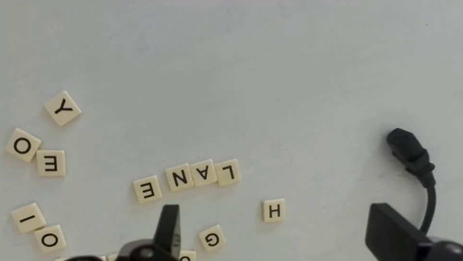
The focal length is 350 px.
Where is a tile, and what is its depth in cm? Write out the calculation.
Position in the image: (24, 143)
Opposite edges: (16, 157), (29, 133)
Apparent span = √((29 - 16)² + (157 - 133)²) = 27 px
Actual span ≈ 1.9 cm
Depth = focal length × actual span / apparent span = 350 × 1.9 / 27 = 24.6 cm
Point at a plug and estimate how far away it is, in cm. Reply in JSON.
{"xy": [410, 153], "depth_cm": 28.2}
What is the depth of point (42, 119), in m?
0.247
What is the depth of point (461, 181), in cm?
32.5
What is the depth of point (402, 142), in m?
0.282
